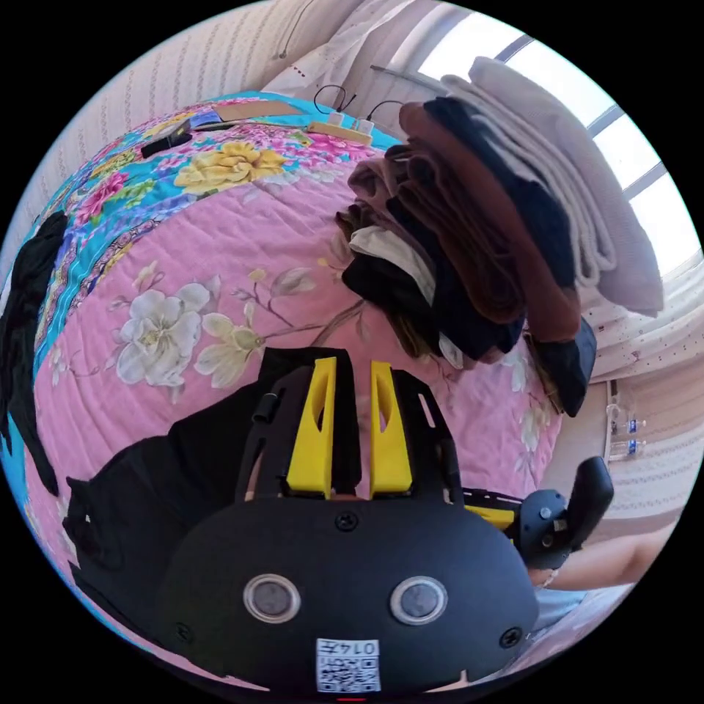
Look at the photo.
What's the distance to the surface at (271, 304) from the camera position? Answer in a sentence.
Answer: In this image, the depth of the surface at (271, 304) is roughly 22.0cm.
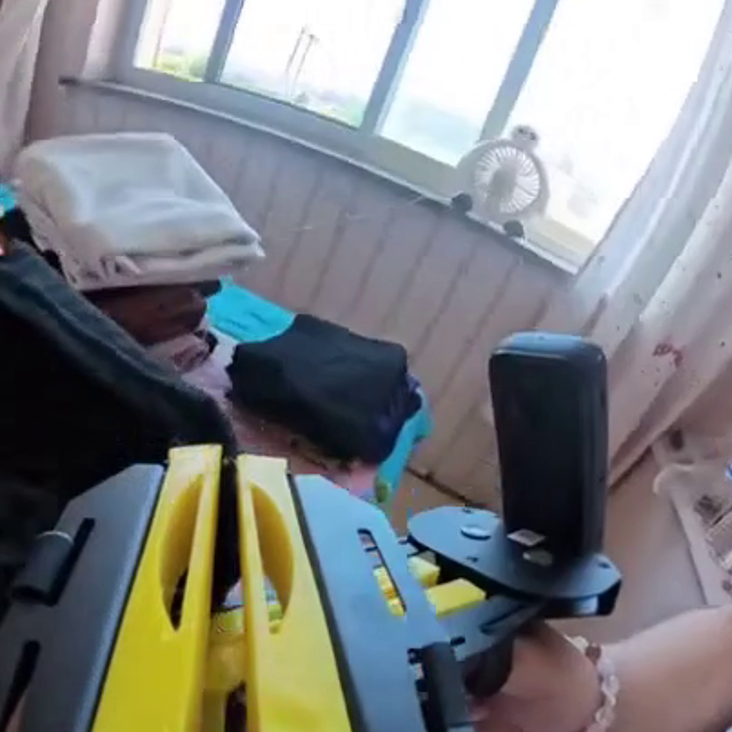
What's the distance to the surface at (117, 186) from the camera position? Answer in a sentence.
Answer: In this image, the depth of the surface at (117, 186) is roughly 65.1cm.
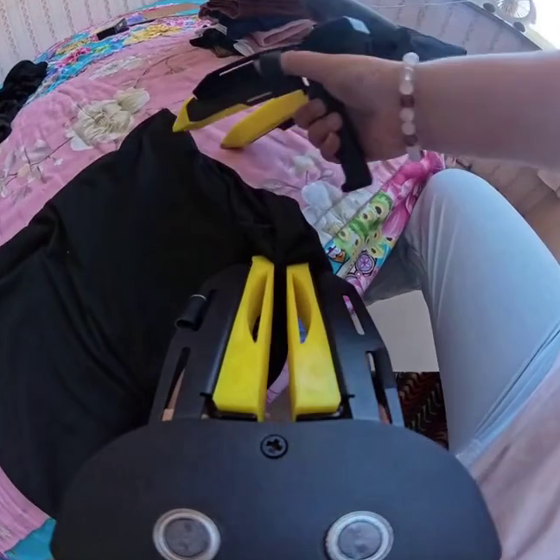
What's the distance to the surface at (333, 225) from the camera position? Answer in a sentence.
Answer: In this image, the depth of the surface at (333, 225) is roughly 29.6cm.
